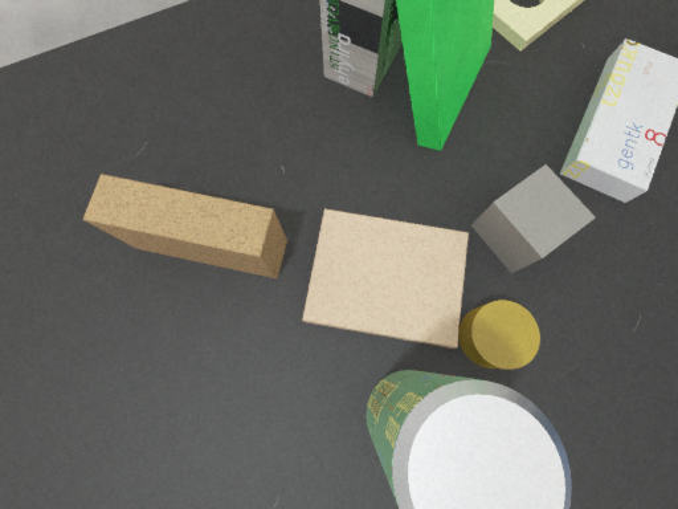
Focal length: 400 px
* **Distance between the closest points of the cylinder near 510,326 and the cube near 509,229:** 26 mm
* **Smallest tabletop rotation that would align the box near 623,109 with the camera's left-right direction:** 62°
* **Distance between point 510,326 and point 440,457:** 136 mm
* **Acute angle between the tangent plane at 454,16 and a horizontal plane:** 73°
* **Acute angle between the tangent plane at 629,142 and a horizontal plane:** 0°
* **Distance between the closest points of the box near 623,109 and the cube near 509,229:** 34 mm
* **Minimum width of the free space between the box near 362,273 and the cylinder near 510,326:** 4 mm
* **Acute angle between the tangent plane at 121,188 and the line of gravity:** 90°
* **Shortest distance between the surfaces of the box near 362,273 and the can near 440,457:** 17 mm
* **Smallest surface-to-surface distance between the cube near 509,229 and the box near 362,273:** 11 mm
